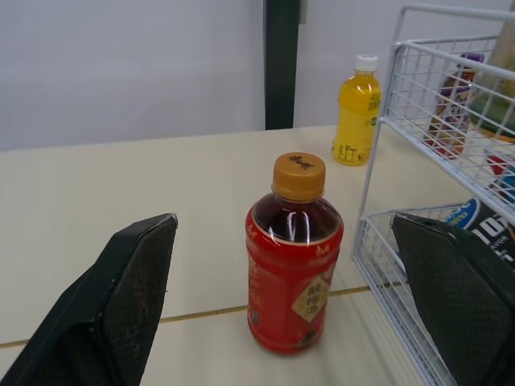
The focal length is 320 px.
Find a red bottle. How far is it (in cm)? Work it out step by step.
Position in the image: (294, 266)
Opposite edges: (247, 253), (338, 253)
Apparent size = 338 - 247 = 91 px
Actual size ~ 5.5 cm
Depth = focal length * actual size / apparent size = 320 * 5.5 / 91 = 19.3 cm
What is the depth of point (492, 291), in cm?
6.1
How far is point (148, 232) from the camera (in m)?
0.08
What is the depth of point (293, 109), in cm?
73.9
